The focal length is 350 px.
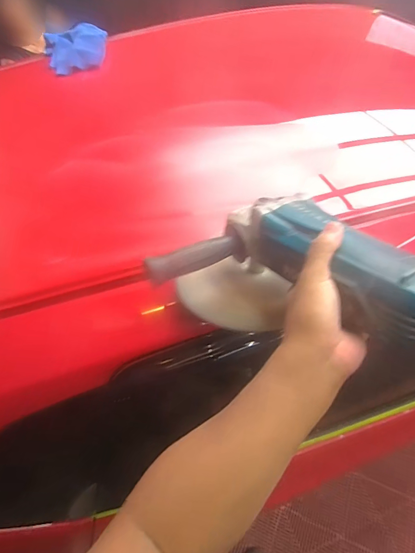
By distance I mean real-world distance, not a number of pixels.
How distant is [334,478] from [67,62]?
6.474 feet

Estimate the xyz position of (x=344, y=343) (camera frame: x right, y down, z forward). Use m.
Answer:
(0.120, 0.059, 0.303)

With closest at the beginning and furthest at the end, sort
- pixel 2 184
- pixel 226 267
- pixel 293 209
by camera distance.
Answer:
pixel 293 209 < pixel 226 267 < pixel 2 184

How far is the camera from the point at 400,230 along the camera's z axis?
107.6 centimetres

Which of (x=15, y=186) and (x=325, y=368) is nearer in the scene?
(x=325, y=368)

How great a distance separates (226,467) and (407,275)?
218 millimetres

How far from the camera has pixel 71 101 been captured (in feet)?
2.853

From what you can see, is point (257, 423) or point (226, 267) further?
point (226, 267)

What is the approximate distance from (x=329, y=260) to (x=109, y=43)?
1.045 meters

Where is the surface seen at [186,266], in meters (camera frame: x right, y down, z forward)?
(-0.024, -0.011, 0.387)

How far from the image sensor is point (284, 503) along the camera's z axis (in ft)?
5.303

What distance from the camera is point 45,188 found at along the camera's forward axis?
0.752 meters

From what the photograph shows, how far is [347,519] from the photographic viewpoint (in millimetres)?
1597

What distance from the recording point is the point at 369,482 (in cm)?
163.5

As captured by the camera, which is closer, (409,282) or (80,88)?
(409,282)

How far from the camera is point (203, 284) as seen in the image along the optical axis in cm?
48.0

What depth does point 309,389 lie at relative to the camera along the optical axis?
299 mm

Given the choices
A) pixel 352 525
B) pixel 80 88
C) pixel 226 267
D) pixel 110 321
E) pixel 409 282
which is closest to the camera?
pixel 409 282

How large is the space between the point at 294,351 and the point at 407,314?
0.314 ft

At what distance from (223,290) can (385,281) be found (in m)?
0.222

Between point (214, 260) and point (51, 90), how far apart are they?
77.2cm

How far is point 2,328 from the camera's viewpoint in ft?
1.815

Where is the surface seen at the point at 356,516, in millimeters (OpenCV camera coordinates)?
(697, 1119, 1603)
